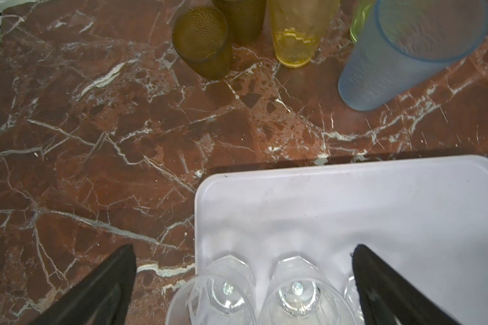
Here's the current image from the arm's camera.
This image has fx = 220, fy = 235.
Operator: Along the gripper's forward direction, how far do the fingertips have left to the tray seen at (x=433, y=213)?
Robot: 13.2 centimetres
Operator: Which direction and how far sideways to align the fingertips with the tray seen at (x=433, y=213)?
Robot: right 23.3 centimetres
